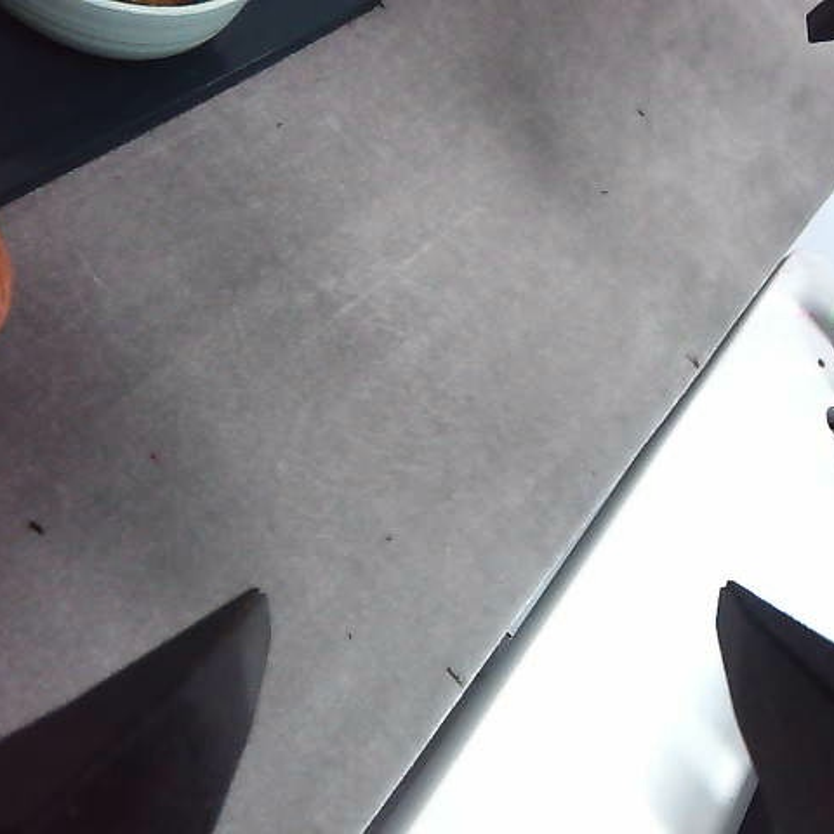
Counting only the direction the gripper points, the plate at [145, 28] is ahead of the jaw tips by 0.209 m.
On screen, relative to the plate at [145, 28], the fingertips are lower.
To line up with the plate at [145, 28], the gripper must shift left.
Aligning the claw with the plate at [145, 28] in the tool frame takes 0.126 m to the left and 0.102 m up.
